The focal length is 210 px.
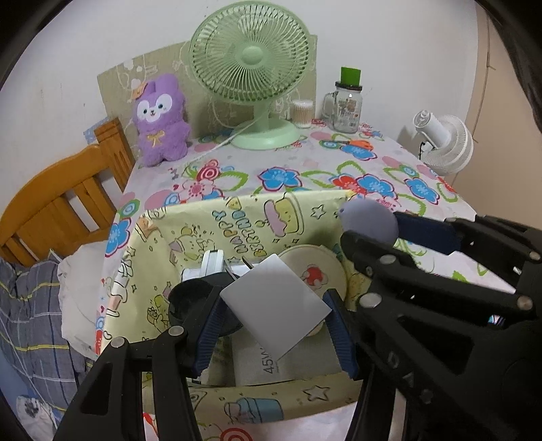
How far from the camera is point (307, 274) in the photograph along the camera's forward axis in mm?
179

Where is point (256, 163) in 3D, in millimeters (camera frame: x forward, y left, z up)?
(386, 31, 142)

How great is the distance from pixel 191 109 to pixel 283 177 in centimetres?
34.1

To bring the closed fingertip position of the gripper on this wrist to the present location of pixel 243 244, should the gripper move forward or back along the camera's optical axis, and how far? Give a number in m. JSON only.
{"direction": "forward", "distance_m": 0.065}

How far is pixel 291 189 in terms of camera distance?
32.4 centimetres

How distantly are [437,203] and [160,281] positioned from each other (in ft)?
1.49

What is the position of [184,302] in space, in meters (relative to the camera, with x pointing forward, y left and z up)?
(0.150, 0.071, -0.052)

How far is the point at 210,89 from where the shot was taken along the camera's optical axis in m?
0.30

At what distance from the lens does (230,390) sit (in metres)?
0.09

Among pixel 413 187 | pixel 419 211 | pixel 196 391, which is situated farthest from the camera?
pixel 413 187

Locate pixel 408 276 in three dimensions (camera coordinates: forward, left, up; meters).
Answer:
(0.064, -0.049, -0.014)

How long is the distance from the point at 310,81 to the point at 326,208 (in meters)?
0.53

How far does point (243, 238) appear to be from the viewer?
0.623 ft

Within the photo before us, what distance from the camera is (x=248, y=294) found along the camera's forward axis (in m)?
0.10

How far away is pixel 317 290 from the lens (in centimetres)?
17.3

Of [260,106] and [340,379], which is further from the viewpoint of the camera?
[260,106]

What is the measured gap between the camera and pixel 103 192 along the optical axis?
468mm

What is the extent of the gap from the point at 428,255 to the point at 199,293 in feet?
0.95

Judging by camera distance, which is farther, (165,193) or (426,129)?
(426,129)

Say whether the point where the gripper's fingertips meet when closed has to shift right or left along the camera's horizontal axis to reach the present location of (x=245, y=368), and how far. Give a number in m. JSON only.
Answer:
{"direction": "left", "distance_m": 0.022}

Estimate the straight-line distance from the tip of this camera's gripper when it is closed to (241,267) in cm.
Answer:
9.7

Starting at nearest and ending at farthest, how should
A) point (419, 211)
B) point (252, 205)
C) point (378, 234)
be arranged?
point (378, 234), point (252, 205), point (419, 211)

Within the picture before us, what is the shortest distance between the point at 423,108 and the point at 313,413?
3.534 ft

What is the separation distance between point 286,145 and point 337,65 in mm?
354

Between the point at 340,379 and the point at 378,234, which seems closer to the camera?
the point at 340,379

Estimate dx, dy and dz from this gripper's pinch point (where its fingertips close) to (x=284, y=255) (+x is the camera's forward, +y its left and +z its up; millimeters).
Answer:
(58, -10, 18)

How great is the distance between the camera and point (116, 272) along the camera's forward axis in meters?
0.23
